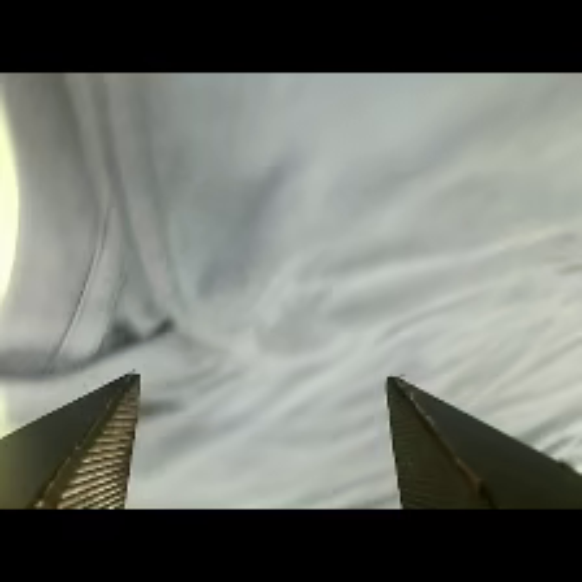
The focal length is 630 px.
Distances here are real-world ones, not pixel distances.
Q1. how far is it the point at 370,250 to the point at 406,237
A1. Around 14 millimeters, point to point.

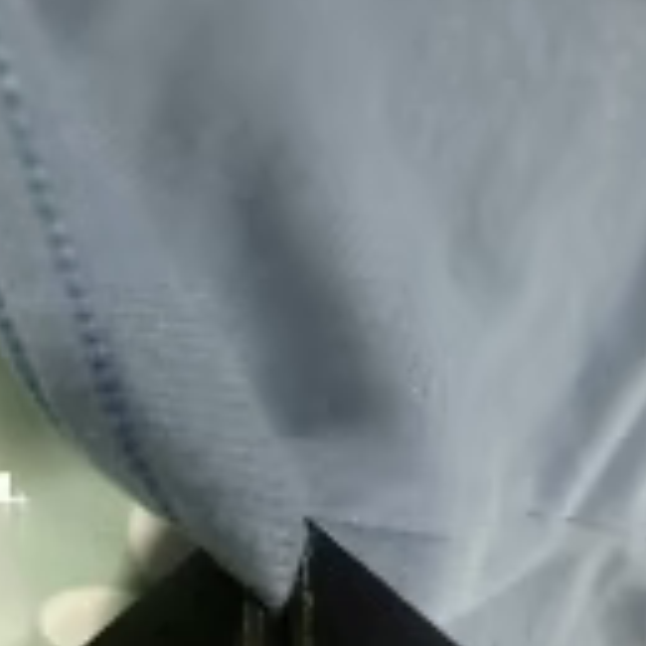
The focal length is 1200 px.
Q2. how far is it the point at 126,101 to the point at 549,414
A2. Around 123 millimeters, point to point.

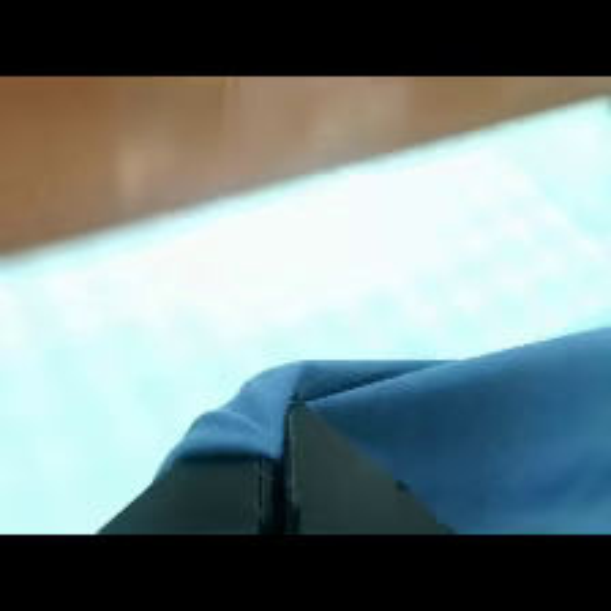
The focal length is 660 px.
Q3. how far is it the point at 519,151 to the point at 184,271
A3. Around 589 millimeters, point to point.

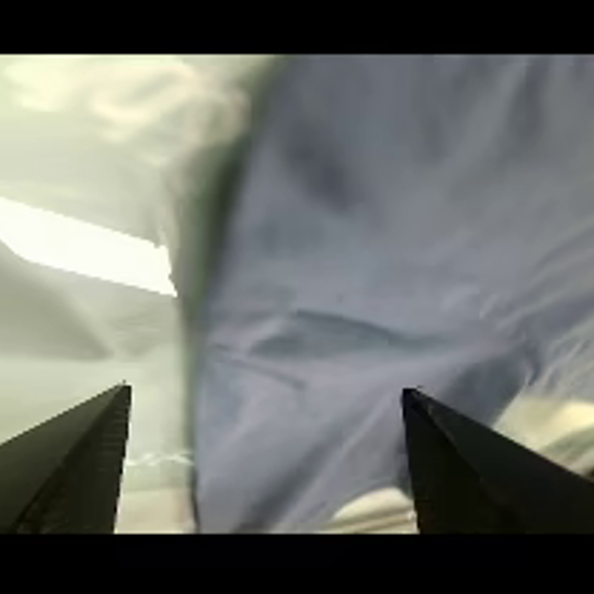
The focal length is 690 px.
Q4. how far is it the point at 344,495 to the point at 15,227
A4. Around 269 millimeters, point to point.

